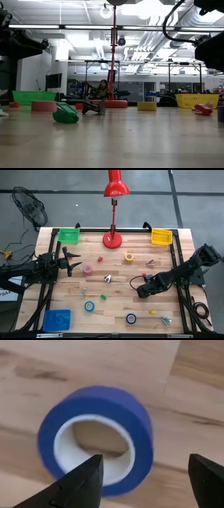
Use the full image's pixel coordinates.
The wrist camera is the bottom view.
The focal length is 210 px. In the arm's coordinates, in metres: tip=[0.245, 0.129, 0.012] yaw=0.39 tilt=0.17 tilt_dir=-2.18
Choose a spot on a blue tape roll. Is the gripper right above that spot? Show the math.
Blue tape roll: pixel (96, 440)
Going straight down, the gripper lands at: (149, 455)
Error right in the image ~ -0.037 m
Error up in the image ~ -0.005 m, ignoring height (the point only appears above the landing spot because of the viewpoint)
Image right, in the arm's axes = (cos(yaw), sin(yaw)) = (cos(0.39), sin(0.39)) = (0.925, 0.380)
Image up, in the arm's axes = (-sin(yaw), cos(yaw)) = (-0.380, 0.925)
Move = error right * image right + error up * image up = -0.037 * (0.925, 0.380) + (-0.005) * (-0.380, 0.925) = (-0.032, -0.019) m
Goal = tip + move = (0.245, 0.129) + (-0.032, -0.019) = (0.213, 0.110) m
Distance to move = sqrt((-0.032)**2 + (-0.019)**2) = 0.037 m
Lined up (within 0.02 m)? 0.037 >= 0.02, so no
